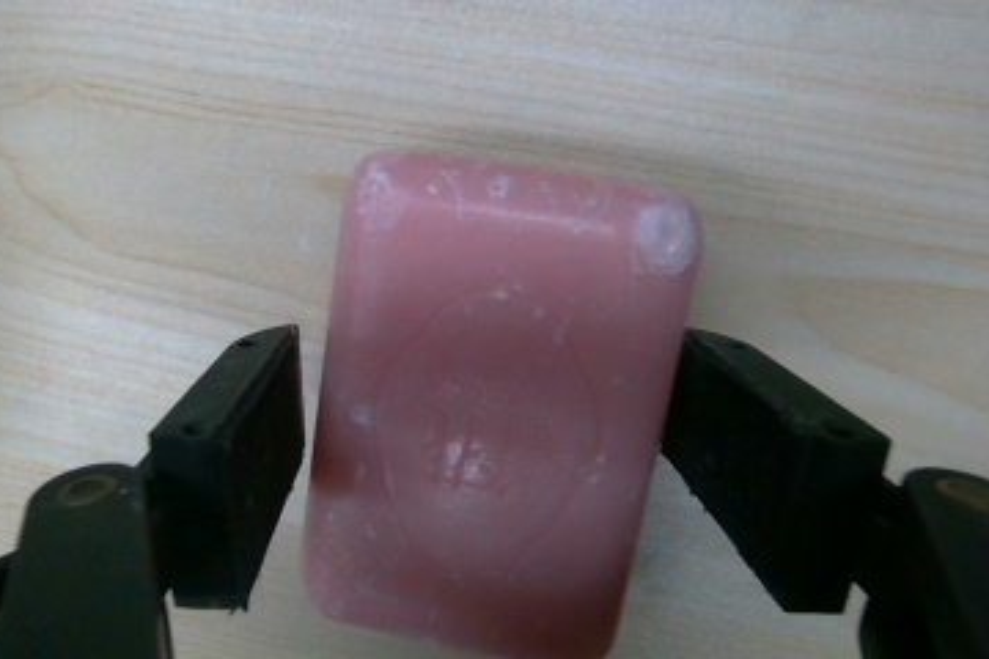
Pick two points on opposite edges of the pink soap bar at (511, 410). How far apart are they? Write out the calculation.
Real span ≈ 4.4 cm
Edge pixels: (322, 383), (659, 431)
Apparent span = sqrt((659 - 322)^2 + (431 - 383)^2) = 340 px
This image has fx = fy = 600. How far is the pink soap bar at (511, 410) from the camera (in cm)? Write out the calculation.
Depth = focal length * real span / apparent span = 600 * 4.4 / 340 = 7.8 cm
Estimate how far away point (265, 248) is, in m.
0.12
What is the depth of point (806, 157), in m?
0.10
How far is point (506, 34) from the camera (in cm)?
10.6
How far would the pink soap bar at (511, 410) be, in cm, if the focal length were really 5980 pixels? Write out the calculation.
Depth = focal length * real span / apparent span = 5980 * 4.4 / 340 = 77.4 cm
